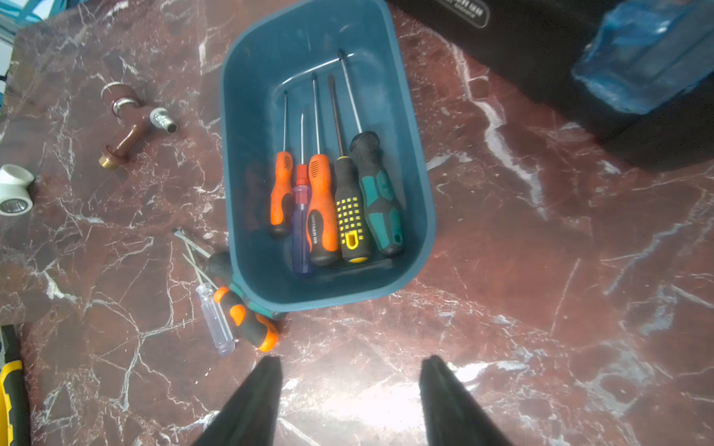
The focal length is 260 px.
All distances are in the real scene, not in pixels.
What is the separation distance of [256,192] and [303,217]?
5.1cm

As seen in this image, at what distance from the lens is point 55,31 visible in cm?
45.9

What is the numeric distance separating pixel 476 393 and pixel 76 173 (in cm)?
58.7

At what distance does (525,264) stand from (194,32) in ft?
1.585

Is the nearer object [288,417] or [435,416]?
[435,416]

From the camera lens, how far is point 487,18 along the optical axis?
196 millimetres

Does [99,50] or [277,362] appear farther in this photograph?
[99,50]

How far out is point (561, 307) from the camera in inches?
8.31

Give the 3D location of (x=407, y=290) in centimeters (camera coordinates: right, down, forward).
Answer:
(4.5, 5.7, 24.2)

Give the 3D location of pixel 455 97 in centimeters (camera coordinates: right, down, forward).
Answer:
(9.4, -11.2, 25.2)

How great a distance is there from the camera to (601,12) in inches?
5.14

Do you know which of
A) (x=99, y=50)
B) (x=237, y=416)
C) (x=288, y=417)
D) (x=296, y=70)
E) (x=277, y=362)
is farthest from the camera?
(x=99, y=50)

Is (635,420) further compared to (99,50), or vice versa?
(99,50)

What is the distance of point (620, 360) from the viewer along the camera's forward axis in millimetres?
198

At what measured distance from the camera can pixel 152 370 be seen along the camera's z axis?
0.302 meters

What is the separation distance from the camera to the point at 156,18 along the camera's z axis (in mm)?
386

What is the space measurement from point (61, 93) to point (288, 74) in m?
0.446

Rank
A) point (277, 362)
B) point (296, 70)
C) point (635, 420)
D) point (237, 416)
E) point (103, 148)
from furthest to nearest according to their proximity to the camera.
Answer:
point (103, 148), point (296, 70), point (635, 420), point (277, 362), point (237, 416)

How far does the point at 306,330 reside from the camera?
261 millimetres

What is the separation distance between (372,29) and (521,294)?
25.4 cm

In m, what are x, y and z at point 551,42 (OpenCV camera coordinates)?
(0.122, -0.106, 0.167)

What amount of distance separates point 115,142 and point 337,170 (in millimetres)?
323

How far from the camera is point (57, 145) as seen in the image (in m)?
0.409
